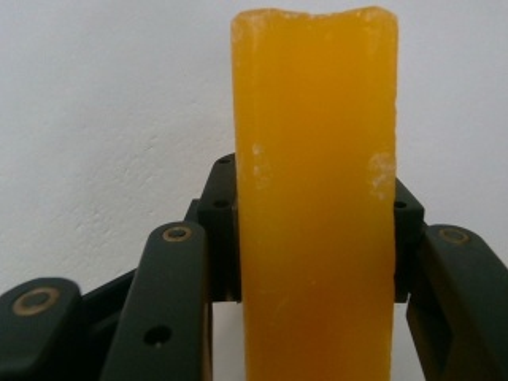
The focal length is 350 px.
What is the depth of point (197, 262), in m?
0.07
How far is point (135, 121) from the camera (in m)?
0.16
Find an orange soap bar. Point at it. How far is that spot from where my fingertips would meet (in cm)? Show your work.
Where the fingertips would meet: at (288, 175), depth ~ 10.8 cm
Orange soap bar: at (316, 61), depth ~ 6.8 cm
Forward = object depth - fingertip depth = 6.8 - 10.8 = -4.0 cm
Right of the fingertips ~ 0.4 cm
Down from the fingertips ~ -2.1 cm
Straight-line distance = sqrt(forward**2 + right**2 + down**2) = sqrt((-4.0)**2 + 0.4**2 + (-2.1)**2) = 4.5 cm
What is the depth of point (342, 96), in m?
0.07
